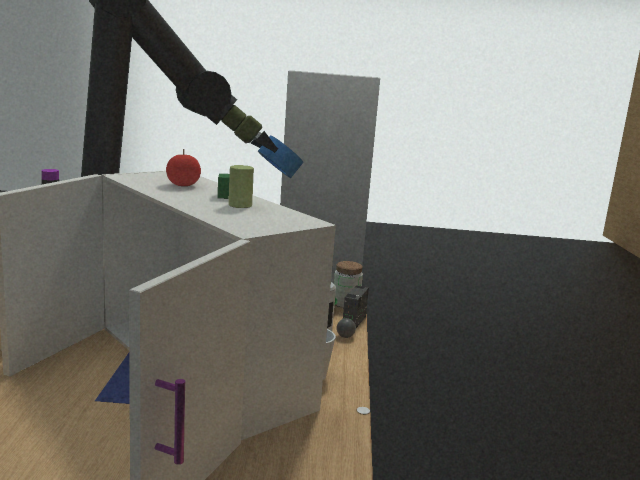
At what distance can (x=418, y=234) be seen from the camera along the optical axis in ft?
18.097

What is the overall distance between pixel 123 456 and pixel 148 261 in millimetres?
485

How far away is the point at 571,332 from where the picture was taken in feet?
12.062

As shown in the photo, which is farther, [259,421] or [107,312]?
[107,312]

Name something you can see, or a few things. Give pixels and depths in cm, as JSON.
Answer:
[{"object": "cylinder", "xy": [241, 186], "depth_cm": 102.1}, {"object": "box", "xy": [356, 304], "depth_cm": 135.9}]

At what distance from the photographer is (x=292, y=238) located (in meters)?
0.920

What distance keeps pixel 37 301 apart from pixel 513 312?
3270 millimetres

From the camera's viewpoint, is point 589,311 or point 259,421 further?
point 589,311

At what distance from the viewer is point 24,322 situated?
1.087 m

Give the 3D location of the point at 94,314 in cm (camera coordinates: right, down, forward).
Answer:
(-43.3, 14.3, 124.8)

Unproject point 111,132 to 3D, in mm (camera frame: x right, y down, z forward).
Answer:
(-429, -221, 1334)

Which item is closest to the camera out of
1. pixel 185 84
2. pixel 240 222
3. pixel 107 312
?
pixel 240 222

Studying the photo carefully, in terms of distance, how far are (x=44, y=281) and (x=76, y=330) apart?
0.138 meters

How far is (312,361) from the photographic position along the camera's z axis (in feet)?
3.321

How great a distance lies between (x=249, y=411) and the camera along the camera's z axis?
95.2cm

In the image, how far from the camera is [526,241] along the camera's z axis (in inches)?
218.87

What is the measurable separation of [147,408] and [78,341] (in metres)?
0.580

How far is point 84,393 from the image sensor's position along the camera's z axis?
1051 mm
